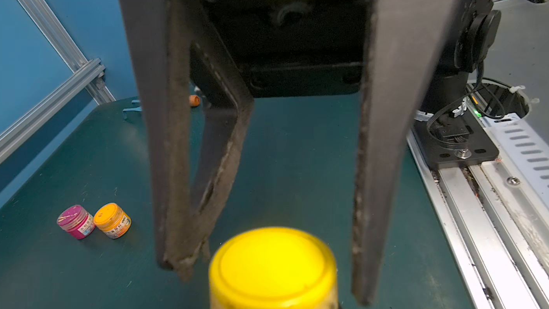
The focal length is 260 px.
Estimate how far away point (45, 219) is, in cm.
41.3
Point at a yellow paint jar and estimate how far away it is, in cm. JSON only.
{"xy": [111, 218], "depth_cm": 33.3}
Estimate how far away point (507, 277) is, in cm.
21.6
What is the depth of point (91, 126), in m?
0.61
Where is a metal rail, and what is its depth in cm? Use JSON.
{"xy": [5, 140], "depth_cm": 46.9}
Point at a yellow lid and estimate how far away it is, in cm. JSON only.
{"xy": [273, 269], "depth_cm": 6.7}
